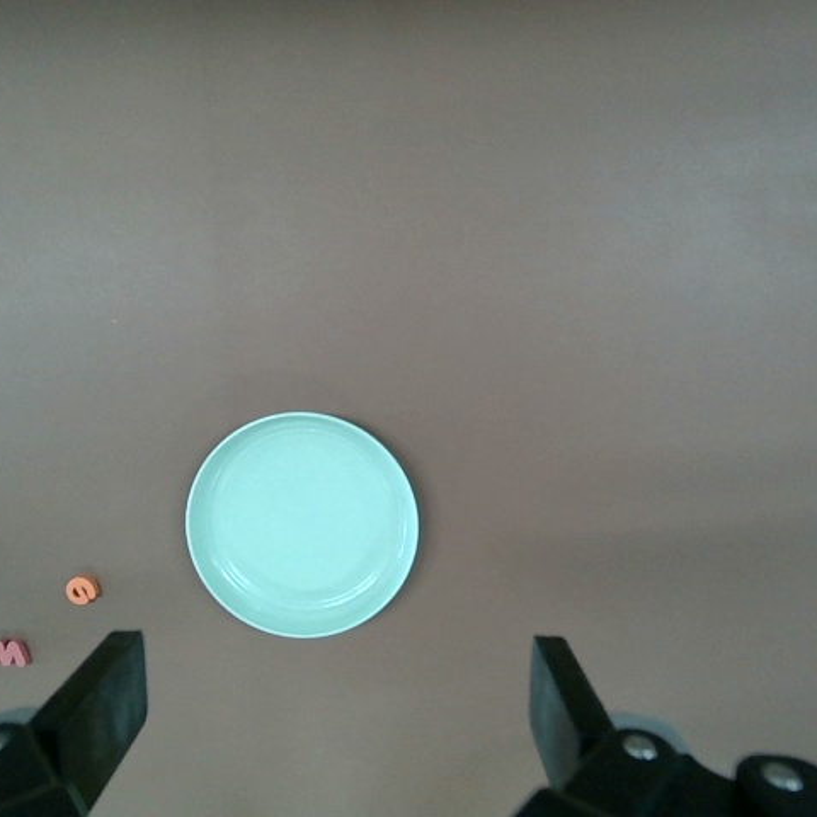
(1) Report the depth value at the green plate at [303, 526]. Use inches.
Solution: 23
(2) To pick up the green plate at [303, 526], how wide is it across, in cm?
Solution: 20
